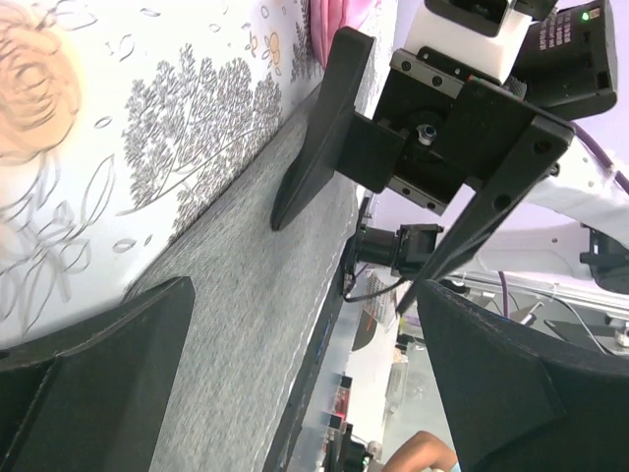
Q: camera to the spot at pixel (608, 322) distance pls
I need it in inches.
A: 36.0
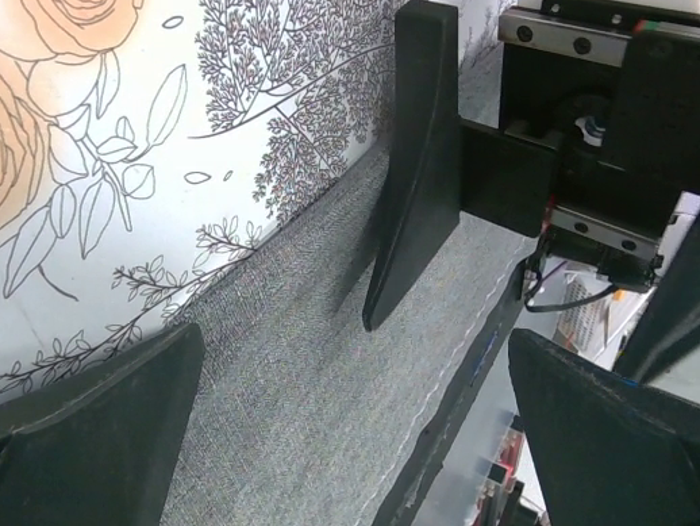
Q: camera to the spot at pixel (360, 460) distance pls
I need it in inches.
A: 12.0
